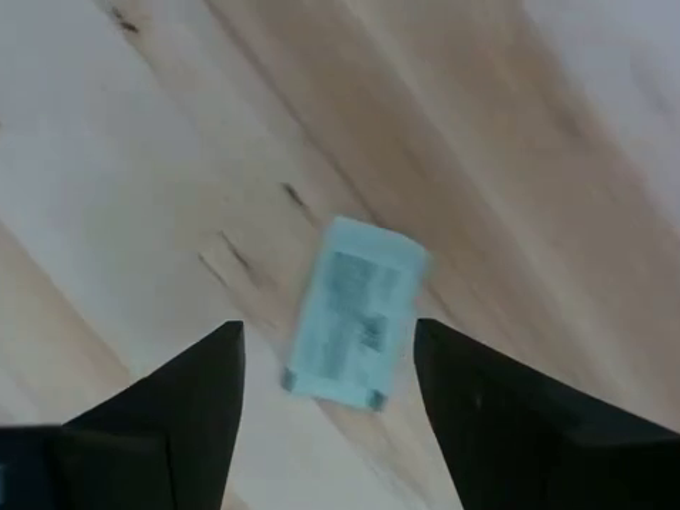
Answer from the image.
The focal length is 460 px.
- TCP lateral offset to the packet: 1 cm to the right.
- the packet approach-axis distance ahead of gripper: 4 cm.
